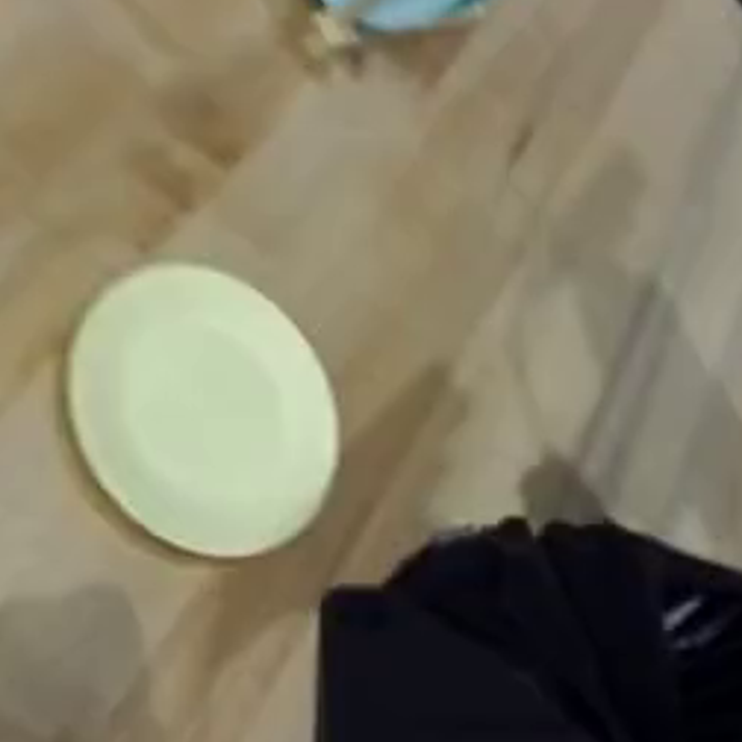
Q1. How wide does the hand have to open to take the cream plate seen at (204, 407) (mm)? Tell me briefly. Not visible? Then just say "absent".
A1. Approximately 116 mm.

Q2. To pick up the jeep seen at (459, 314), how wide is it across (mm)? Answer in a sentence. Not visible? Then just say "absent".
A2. absent

